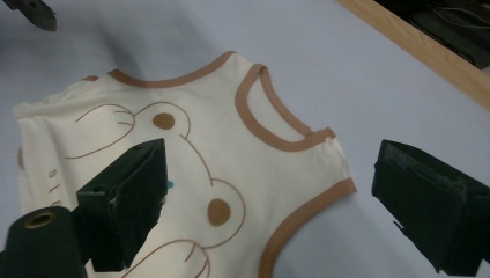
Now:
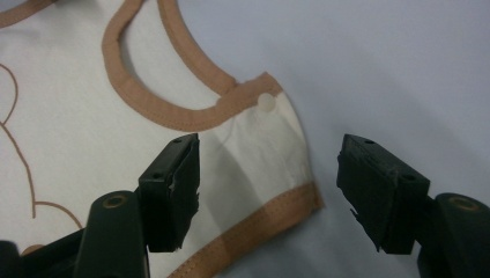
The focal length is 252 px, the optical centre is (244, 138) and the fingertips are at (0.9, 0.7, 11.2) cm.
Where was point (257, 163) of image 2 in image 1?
[327, 168]
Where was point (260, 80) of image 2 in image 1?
[326, 130]
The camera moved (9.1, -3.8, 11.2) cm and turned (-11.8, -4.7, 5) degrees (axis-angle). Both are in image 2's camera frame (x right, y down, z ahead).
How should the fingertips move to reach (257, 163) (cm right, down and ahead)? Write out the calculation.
In image 1: (327, 168)
Lens distortion: small
With the camera's turn undone = (327, 168) rotated by (11.8, 4.7, -5) degrees = (351, 108)
Parallax in x = 351 − 257 = 94 px
Pixels from centre = 351 − 244 = 107 px
Depth = (focal length × move right − pixels from centre × move ahead) / parallax = (252 × 9.1 − 107 × 11.2) / 94 = (2293.2 − 1198.4) / 94 = 1094.8 / 94 = 11.6 cm
Right of the camera = (x − centre x) × depth / focal length = (257 − 244) × 11.6 / 252 = 0.6 cm
Down from the camera = (y − centre y) × depth / focal length = (163 − 138) × 11.6 / 252 = 1.2 cm
Offset = (right, down, depth) − fingertips = (0.6, 1.2, 11.6) − (0.9, 0.7, 11.2) = (-0.3, 0.5, 0.4) cm
Between the fingers? yes
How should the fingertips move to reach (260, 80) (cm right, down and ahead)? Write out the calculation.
In image 1: (326, 130)
Lens distortion: small
With the camera's turn undone = (326, 130) rotated by (11.8, 4.7, -5) degrees = (349, 67)
Parallax in x = 349 − 260 = 89 px
Pixels from centre = 349 − 244 = 105 px
Depth = (focal length × move right − pixels from centre × move ahead) / parallax = (252 × 9.1 − 105 × 11.2) / 89 = (2293.2 − 1176) / 89 = 1117.2 / 89 = 12.6 cm
Right of the camera = (x − centre x) × depth / focal length = (260 − 244) × 12.6 / 252 = 0.8 cm
Down from the camera = (y − centre y) × depth / focal length = (80 − 138) × 12.6 / 252 = -2.9 cm
Offset = (right, down, depth) − fingertips = (0.8, -2.9, 12.6) − (0.9, 0.7, 11.2) = (-0.1, -3.6, 1.4) cm
Between the fingers? no
